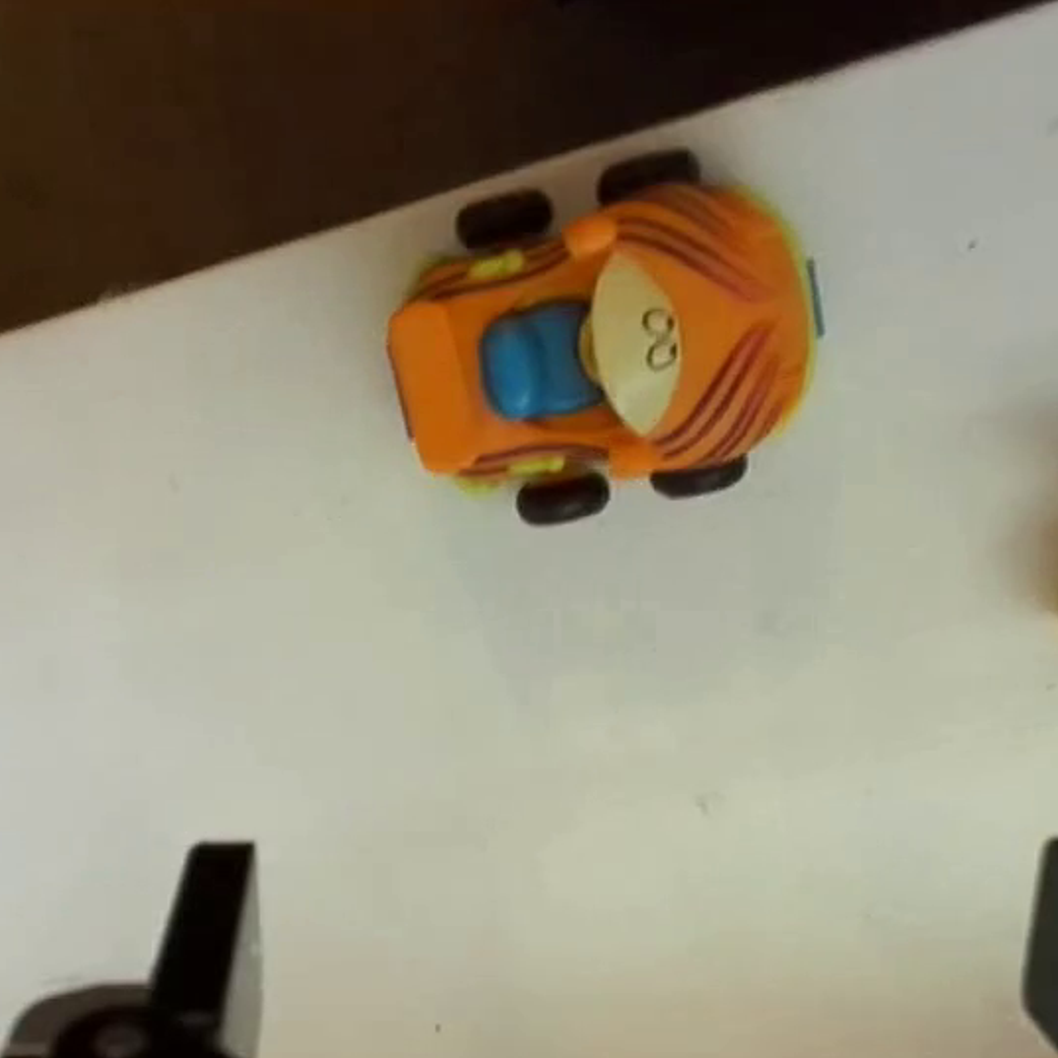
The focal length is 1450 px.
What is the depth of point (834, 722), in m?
0.47
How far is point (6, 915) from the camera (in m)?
0.56
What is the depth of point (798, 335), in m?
0.40
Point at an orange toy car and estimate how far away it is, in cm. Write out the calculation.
Location: (603, 341)
Endpoints: (402, 399), (815, 286)
Apparent span = √((815 - 402)² + (399 - 286)²) = 428 px
True span ≈ 12.0 cm
Distance = focal length · true span / apparent span = 1450 · 12.0 / 428 = 40.7 cm
